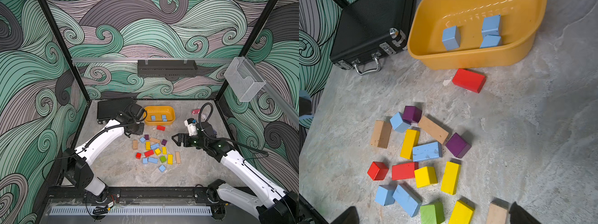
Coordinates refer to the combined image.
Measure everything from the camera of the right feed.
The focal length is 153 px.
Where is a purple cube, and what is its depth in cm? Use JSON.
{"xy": [411, 114], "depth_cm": 32.9}
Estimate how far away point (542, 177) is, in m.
0.219
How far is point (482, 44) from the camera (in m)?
0.285
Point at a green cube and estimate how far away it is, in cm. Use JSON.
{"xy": [431, 214], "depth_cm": 25.5}
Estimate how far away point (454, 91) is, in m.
0.324
